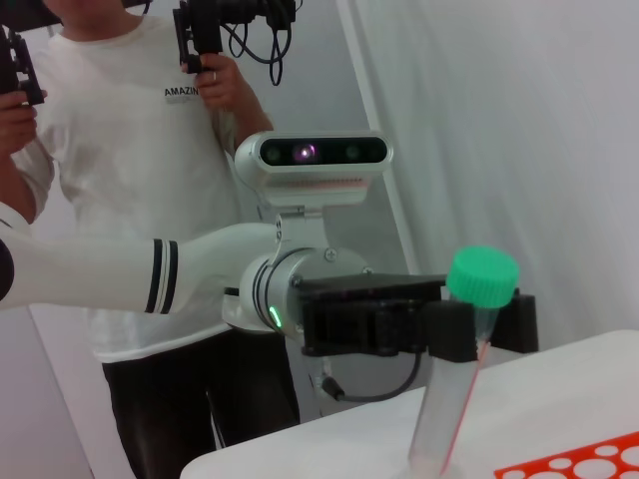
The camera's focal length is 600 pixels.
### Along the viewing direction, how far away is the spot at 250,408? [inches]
40.9 inches.

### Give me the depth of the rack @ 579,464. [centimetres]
46.1 centimetres.

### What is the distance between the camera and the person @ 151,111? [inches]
38.1 inches.

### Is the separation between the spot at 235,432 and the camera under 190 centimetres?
Yes.

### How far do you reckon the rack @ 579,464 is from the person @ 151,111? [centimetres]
78.5 centimetres.

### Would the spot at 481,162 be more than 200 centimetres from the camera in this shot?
No.

